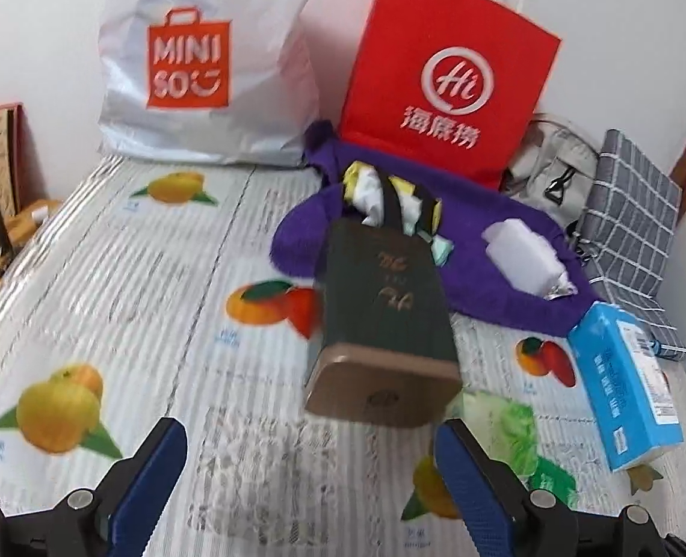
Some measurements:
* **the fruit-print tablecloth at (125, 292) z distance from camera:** 9.3 inches
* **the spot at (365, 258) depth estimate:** 9.1 inches
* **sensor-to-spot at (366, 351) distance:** 7.0 inches
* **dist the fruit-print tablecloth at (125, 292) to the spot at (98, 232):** 3.2 inches
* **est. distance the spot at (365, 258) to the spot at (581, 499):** 10.0 inches
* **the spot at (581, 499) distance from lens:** 8.2 inches
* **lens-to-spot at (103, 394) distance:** 7.0 inches
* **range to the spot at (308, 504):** 6.7 inches
